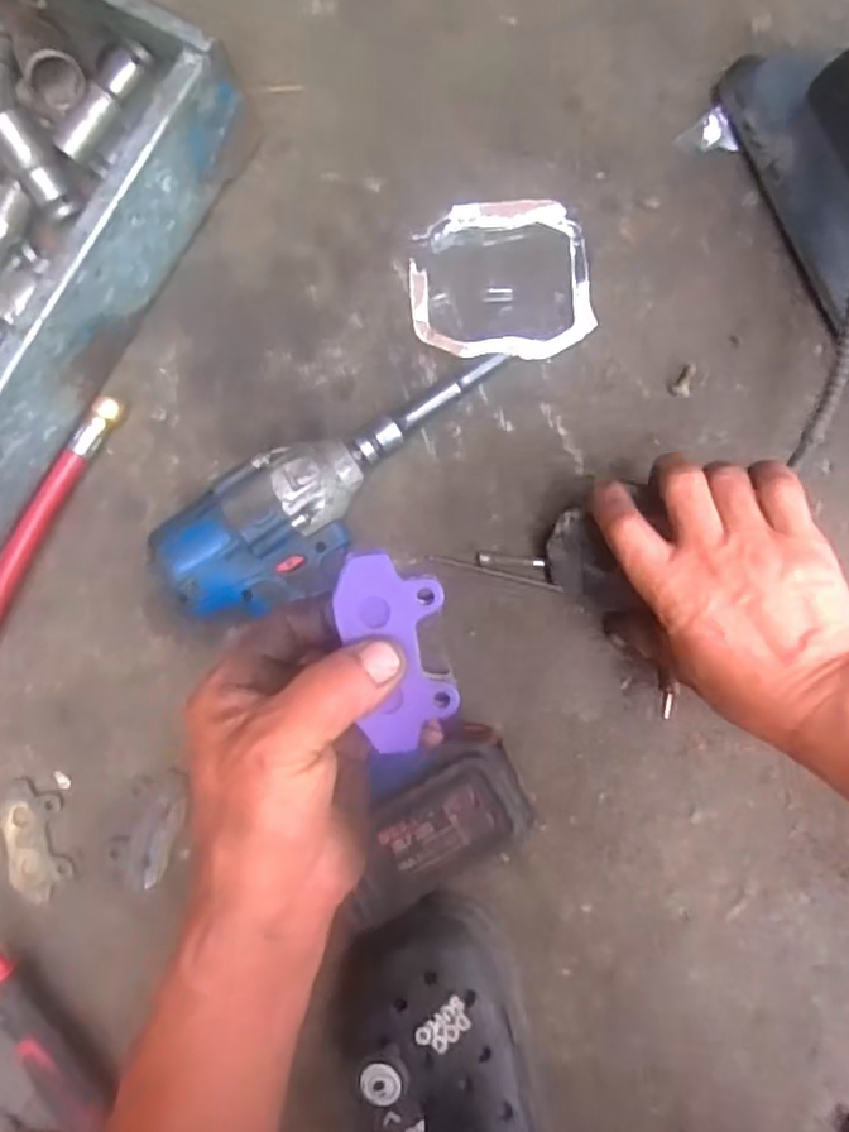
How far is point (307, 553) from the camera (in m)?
0.387
